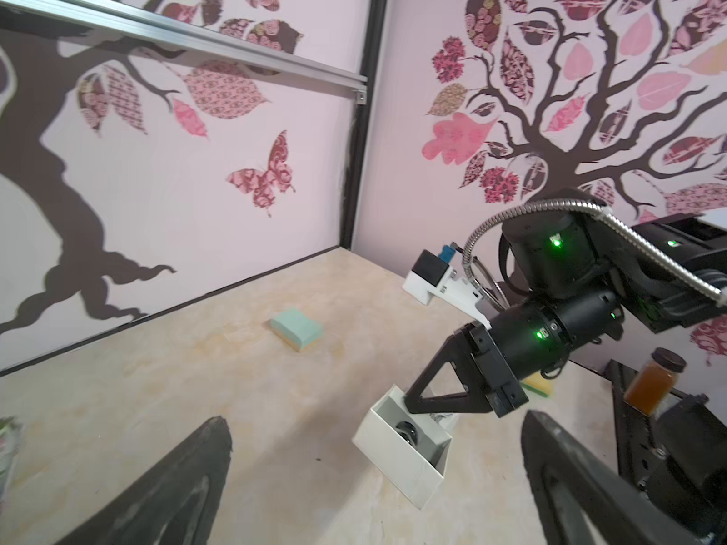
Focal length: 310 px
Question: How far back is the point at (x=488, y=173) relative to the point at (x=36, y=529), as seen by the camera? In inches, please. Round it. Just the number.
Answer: 15

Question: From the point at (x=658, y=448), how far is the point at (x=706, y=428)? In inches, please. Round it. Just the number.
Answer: 8

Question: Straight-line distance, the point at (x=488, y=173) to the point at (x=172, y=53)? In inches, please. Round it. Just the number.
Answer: 25

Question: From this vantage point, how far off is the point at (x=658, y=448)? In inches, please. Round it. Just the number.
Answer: 19

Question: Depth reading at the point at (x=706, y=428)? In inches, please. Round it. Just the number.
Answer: 13

